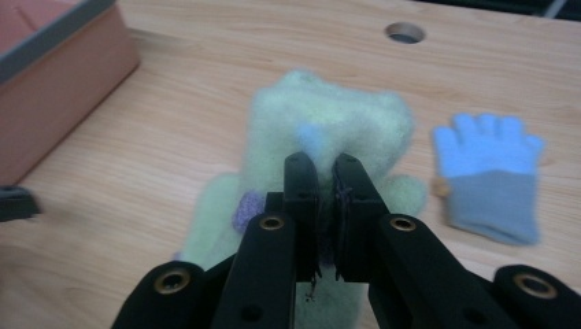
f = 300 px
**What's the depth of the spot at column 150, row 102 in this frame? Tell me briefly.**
313 mm from the camera.

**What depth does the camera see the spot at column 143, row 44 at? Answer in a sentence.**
I'd say 377 mm.

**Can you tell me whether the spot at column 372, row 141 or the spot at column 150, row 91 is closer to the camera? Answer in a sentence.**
The spot at column 372, row 141 is the nearer one.

